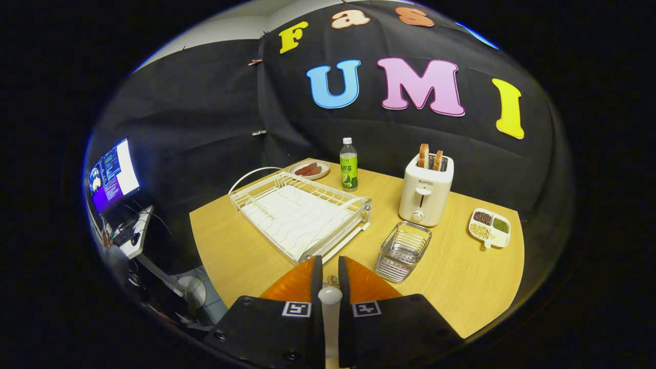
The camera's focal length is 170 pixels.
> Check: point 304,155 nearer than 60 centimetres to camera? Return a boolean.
false
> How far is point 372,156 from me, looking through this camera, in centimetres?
approx. 75.9 centimetres
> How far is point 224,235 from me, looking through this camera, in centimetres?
approx. 42.7 centimetres
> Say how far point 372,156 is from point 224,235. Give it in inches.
approx. 28.0 inches
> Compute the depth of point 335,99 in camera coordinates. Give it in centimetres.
approx. 68.5 centimetres
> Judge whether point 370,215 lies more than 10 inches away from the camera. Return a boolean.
true
